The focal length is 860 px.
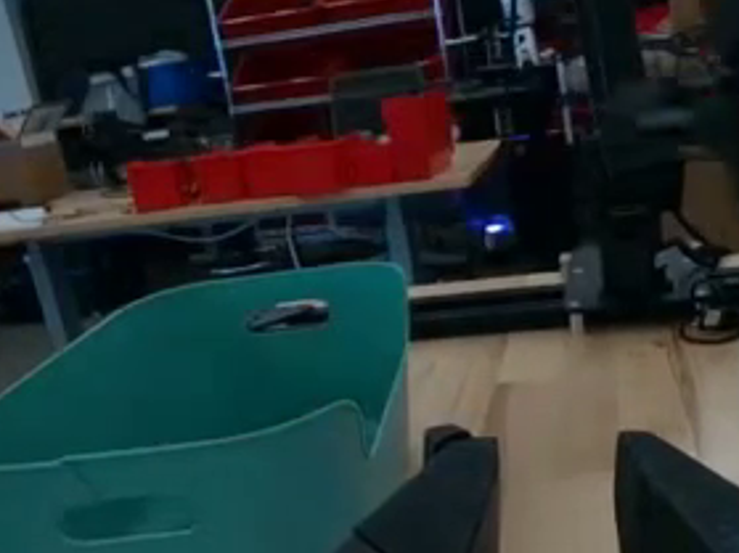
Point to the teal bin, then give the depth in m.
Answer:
(184, 453), 0.319 m

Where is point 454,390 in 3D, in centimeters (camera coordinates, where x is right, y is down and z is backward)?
(6.5, 8.5, -63.5)

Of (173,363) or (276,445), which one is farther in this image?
(173,363)

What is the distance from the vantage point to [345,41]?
3.644 m

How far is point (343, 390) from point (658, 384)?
8.57 inches

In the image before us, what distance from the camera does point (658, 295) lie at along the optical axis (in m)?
0.713

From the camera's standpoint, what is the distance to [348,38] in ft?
11.931

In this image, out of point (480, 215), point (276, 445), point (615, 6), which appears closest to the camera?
point (276, 445)

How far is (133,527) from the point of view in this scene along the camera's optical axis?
334mm

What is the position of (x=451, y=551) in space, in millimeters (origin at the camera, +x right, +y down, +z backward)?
(7, 23, -70)

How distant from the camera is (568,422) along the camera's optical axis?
54.4cm

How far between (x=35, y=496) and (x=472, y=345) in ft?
1.462

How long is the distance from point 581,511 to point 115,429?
0.853 feet

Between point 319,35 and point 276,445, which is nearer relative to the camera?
point 276,445

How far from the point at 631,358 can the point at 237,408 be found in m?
0.291

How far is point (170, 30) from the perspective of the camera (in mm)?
4221

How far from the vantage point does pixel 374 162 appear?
205.8 cm

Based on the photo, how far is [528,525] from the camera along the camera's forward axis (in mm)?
435
